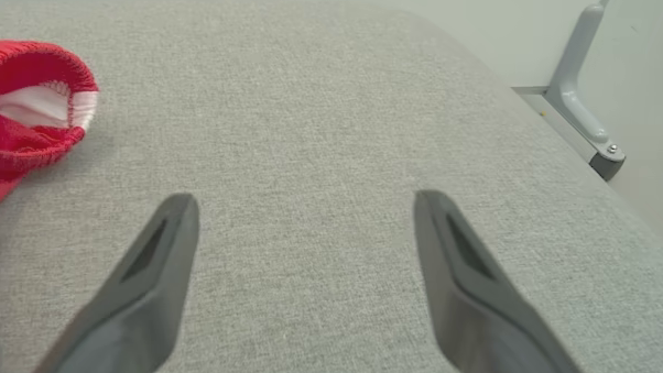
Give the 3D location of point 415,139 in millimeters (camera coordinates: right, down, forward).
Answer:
(50, -28, 330)

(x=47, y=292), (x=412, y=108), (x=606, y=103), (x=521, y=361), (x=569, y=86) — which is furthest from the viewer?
(x=606, y=103)

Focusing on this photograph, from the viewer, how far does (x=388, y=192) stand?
0.947ft

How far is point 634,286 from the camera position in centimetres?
27.6

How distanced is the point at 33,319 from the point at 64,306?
1.2 centimetres

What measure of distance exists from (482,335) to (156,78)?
288mm

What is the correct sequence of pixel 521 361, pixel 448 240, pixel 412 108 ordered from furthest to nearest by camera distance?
pixel 412 108 → pixel 448 240 → pixel 521 361

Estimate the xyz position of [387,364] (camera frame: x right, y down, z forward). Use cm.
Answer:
(2.1, 6.9, 21.6)

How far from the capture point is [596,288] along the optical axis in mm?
271

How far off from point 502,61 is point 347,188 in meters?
0.743

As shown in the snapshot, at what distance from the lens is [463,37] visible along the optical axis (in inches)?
34.44

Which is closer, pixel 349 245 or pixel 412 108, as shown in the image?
pixel 349 245

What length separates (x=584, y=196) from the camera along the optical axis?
0.325m

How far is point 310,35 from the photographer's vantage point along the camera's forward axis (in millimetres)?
411

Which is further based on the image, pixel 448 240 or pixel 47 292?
pixel 47 292

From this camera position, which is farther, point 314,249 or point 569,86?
point 569,86

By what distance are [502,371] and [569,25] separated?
985 millimetres

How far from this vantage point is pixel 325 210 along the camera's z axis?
0.883 ft

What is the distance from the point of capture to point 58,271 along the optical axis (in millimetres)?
213

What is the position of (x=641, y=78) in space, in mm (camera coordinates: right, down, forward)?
(881, -309, 1602)

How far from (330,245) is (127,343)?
17.9 cm

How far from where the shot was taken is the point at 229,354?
20.4 centimetres

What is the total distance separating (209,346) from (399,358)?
7.4cm
